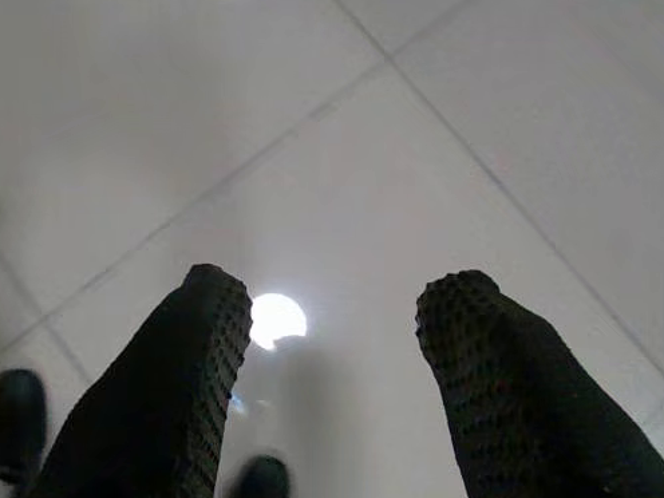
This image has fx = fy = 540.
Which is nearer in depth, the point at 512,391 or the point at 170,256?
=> the point at 512,391
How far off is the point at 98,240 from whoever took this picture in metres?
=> 0.634 meters
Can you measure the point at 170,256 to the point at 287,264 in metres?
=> 0.139 meters
